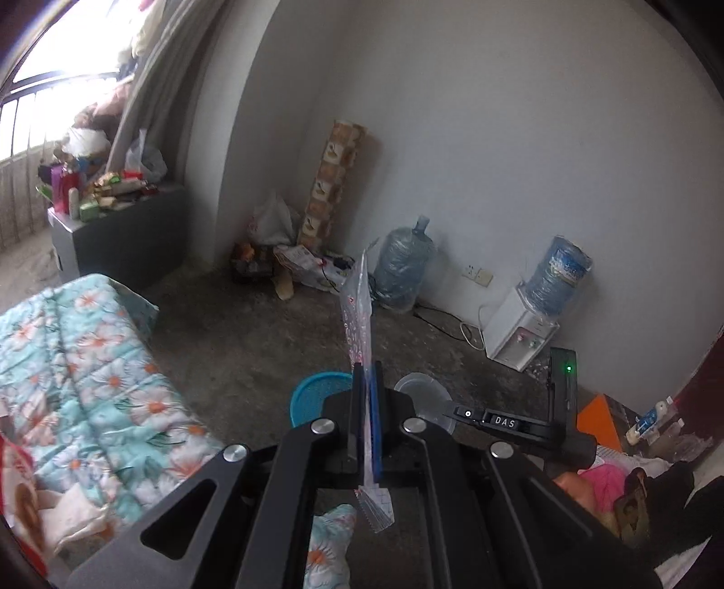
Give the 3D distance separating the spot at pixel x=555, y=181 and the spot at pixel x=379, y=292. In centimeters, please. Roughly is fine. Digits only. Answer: 115
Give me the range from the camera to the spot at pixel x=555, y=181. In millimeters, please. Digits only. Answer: 1109
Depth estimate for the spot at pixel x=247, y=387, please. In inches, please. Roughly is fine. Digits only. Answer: 32
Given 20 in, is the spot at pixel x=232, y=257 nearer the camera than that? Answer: no
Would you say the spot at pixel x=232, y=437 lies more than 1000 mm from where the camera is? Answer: no
